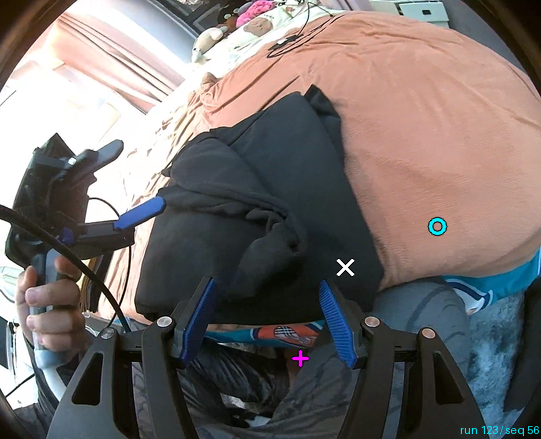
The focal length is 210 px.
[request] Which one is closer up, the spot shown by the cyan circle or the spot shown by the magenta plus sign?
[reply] The spot shown by the cyan circle
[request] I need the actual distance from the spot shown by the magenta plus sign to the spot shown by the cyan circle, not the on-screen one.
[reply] 18.5 inches
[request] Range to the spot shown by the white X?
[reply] 4.9 inches
